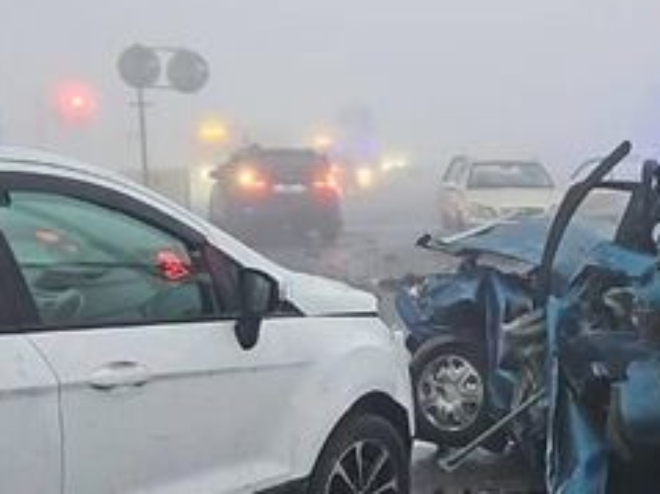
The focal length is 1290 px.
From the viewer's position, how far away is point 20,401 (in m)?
3.46

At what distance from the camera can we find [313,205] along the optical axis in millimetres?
22119

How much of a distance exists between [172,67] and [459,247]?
1415 cm

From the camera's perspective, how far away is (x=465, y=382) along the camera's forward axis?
7064mm

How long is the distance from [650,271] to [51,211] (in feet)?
9.07

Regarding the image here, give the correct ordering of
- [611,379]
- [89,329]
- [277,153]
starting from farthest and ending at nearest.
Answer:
[277,153], [611,379], [89,329]

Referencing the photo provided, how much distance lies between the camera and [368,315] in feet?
16.5

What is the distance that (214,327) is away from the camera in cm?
423

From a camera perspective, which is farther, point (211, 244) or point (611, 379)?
point (611, 379)

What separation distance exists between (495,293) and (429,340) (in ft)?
1.90

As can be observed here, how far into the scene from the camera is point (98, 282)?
158 inches

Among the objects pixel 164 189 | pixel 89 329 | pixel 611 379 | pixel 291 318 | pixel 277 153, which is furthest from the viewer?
pixel 164 189

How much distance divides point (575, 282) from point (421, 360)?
1375 mm

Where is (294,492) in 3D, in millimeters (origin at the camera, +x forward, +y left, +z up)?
(4530, 128, -869)

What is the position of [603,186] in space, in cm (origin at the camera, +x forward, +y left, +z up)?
(679, -141, 31)

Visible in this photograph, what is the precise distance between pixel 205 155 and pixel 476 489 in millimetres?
32315

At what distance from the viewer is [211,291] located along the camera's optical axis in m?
4.31

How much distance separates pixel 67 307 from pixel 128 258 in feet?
1.36

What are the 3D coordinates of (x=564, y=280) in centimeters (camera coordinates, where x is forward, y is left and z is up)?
(629, -113, -16)

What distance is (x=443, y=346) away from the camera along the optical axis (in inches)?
281

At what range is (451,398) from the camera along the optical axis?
707cm

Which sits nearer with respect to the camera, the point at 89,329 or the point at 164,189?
the point at 89,329

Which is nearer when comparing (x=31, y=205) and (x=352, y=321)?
(x=31, y=205)
